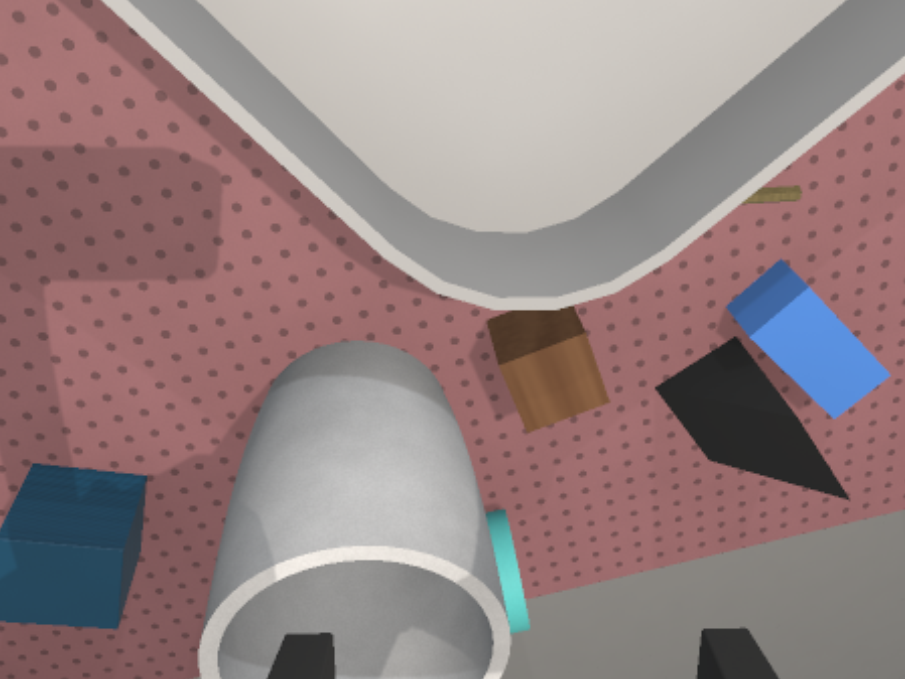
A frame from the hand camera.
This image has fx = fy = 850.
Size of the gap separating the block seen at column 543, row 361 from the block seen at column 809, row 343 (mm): 54 millimetres
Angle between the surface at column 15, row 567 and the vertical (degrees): 90 degrees
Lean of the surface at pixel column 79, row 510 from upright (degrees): 0 degrees
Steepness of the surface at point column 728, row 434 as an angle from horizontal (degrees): 55 degrees
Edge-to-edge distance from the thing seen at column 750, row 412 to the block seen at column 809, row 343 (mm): 5 millimetres
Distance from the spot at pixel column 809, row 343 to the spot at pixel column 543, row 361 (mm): 98 millimetres
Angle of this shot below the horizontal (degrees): 59 degrees
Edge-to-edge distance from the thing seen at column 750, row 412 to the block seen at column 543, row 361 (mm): 32 millimetres
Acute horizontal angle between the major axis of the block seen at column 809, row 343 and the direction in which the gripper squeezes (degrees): 43 degrees
